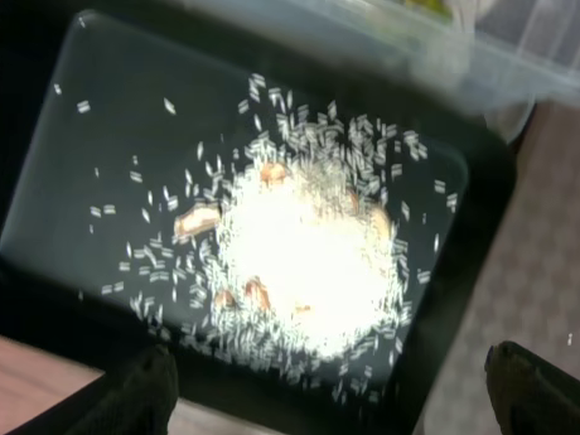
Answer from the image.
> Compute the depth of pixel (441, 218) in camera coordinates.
~24 cm.
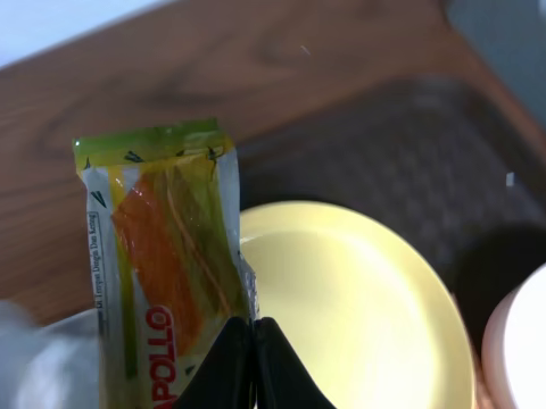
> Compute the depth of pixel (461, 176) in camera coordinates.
~27 cm.
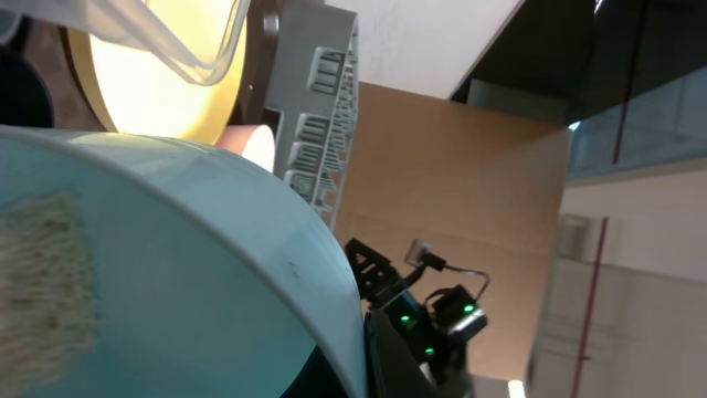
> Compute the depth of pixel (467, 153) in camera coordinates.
~111 cm.
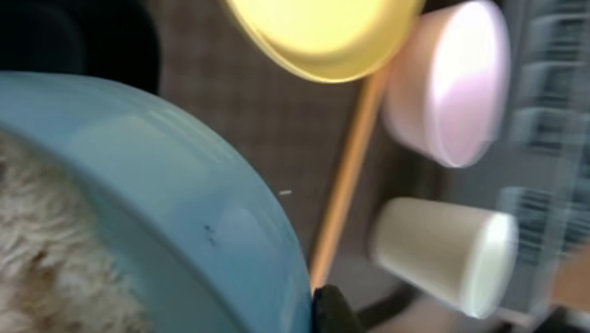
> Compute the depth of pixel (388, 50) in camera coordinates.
~29 cm.
